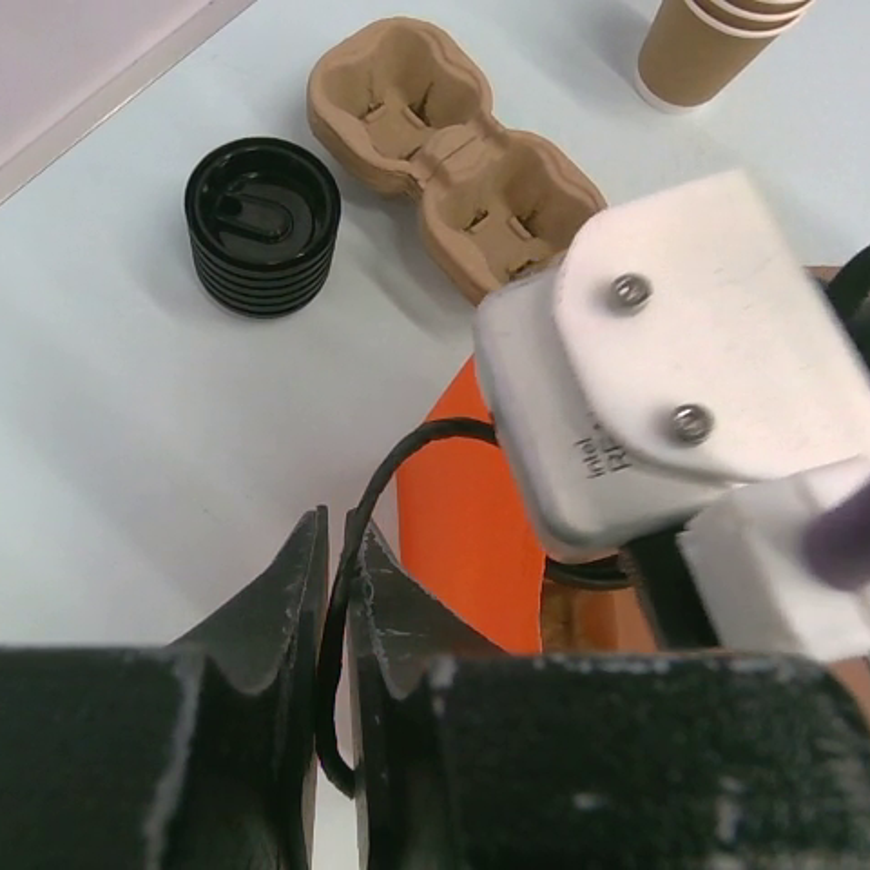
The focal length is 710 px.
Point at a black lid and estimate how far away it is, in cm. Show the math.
Position in the image: (260, 194)
Endpoints: (262, 138), (262, 316)
Apparent span = 316 - 138 = 178 px
Real span ≈ 10.4 cm
Depth = focal length × real span / apparent span = 710 × 10.4 / 178 = 41.5 cm
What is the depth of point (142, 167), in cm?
49.0
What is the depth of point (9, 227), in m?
0.474
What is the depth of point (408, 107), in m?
0.490
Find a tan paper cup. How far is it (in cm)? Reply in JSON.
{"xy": [691, 55], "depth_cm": 47.2}
